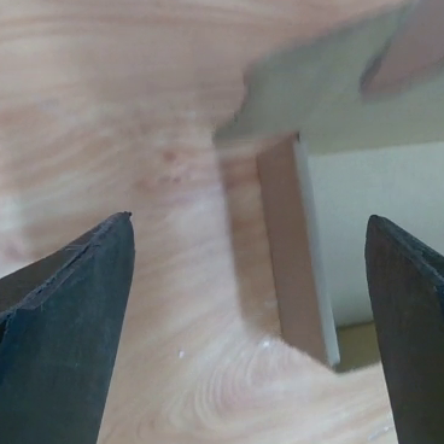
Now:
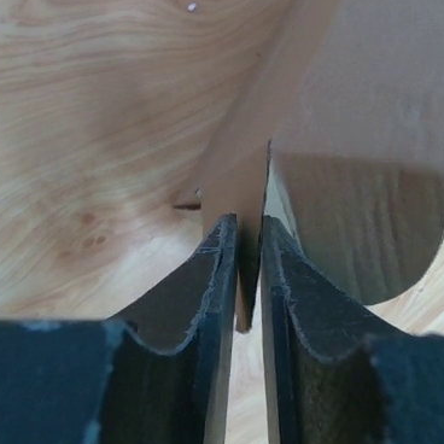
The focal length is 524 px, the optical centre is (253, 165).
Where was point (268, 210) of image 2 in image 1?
moved
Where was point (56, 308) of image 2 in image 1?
hidden
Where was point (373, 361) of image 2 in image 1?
on the gripper
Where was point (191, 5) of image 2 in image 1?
out of view
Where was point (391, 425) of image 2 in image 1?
on the gripper
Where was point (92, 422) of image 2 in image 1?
on the gripper
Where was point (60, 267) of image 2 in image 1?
[134, 195]
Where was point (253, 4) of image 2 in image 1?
out of view
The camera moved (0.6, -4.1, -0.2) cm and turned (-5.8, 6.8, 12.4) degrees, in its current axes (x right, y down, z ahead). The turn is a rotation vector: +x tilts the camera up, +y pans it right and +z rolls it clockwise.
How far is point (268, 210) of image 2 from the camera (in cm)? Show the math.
Match in image 1: it moved, so can't triangulate
Depth by eye ≈ 13.1 cm
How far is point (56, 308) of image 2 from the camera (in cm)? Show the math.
Match in image 1: hidden, so can't triangulate
Depth by eye ≈ 22.8 cm
